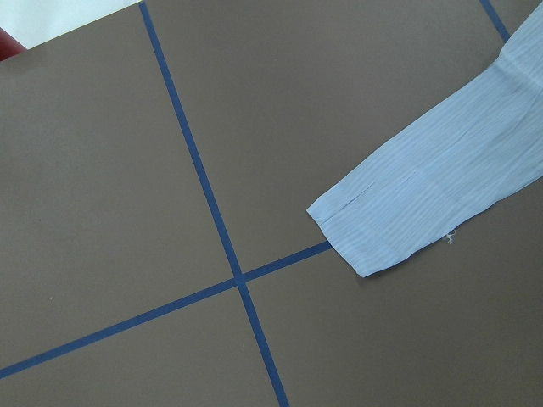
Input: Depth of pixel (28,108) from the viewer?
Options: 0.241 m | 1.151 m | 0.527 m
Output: 0.527 m
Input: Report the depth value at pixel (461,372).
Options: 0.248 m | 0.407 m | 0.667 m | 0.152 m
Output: 0.407 m
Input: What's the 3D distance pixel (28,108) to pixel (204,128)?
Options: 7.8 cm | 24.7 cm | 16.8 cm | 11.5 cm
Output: 24.7 cm
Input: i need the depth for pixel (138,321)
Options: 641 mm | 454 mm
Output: 454 mm
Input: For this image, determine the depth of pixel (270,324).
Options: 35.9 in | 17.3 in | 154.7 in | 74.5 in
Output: 17.3 in
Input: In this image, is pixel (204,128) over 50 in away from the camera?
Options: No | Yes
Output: No
